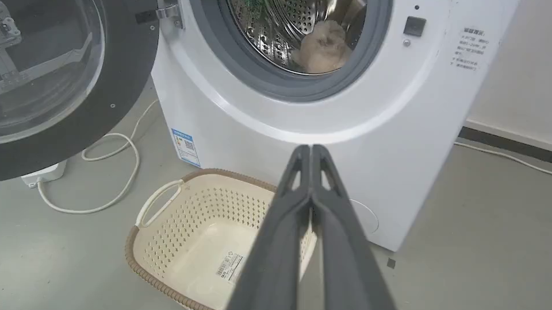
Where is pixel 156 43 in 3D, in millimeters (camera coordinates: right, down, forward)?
(-215, -201, 511)

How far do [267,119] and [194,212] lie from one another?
268 mm

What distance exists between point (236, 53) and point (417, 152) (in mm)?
372

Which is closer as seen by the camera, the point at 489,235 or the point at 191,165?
the point at 489,235

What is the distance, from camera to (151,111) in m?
1.06

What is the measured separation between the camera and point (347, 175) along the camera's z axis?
20.42 inches

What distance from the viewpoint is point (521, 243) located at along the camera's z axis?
0.62 meters

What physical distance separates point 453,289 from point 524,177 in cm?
47.5

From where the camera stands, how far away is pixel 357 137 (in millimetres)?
454

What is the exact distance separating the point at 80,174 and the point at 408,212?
0.86m

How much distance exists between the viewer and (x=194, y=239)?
656 mm

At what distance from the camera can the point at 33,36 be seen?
0.37 m

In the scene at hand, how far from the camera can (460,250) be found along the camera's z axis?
2.036 feet

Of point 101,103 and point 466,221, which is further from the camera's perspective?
point 466,221

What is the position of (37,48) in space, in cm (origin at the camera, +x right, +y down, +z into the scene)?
(-31.3, -14.0, 37.6)

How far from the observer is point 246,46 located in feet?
1.84

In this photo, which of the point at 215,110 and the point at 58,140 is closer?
the point at 58,140

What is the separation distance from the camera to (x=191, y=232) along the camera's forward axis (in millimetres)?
654

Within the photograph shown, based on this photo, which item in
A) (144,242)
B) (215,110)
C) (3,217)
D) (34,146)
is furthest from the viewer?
(3,217)

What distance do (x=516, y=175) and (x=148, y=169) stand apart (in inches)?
42.86

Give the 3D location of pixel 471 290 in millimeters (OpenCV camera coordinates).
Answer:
(406, 286, 555)

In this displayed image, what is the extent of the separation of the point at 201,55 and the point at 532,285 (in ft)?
2.77

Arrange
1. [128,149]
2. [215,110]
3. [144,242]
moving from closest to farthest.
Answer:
[144,242] → [215,110] → [128,149]
